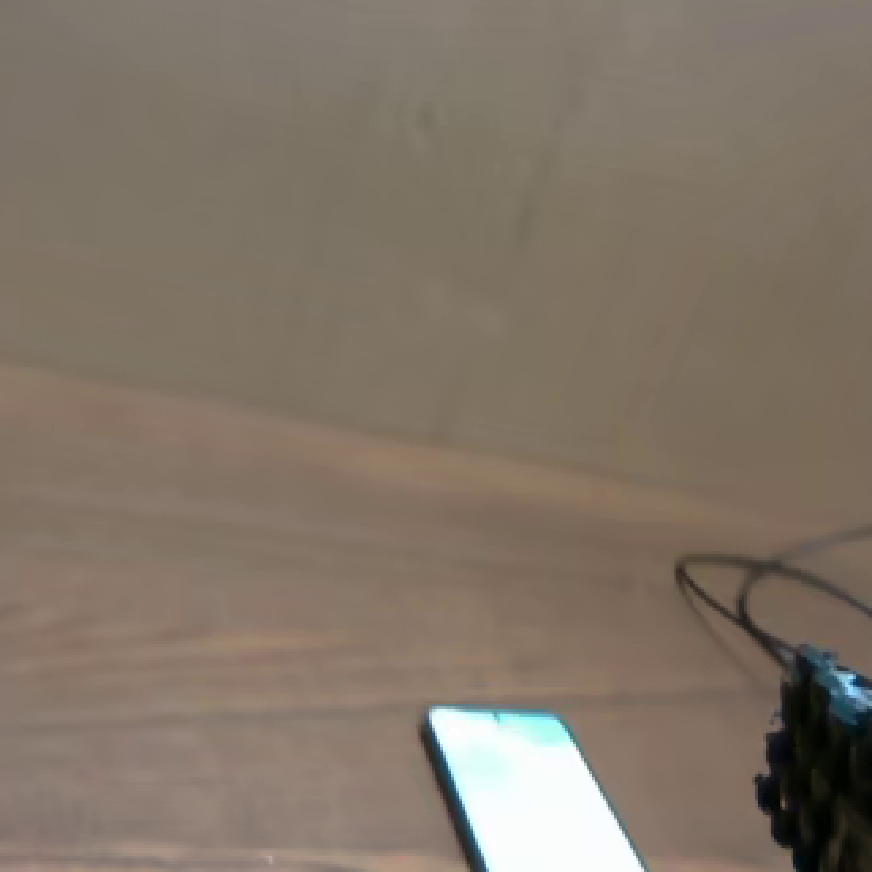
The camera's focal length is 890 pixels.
How much should the hand move in the plane at right angles to the fingers to point right at the phone @ (533, 813)?
[1] 6.9cm left, 24.6cm down [2] 6.9cm left, 24.6cm up [3] 6.9cm right, 24.6cm down [4] 6.9cm right, 24.6cm up
3
camera to the phone @ (533, 813) distance pls
[1] 36.5cm [2] 60.8cm
1
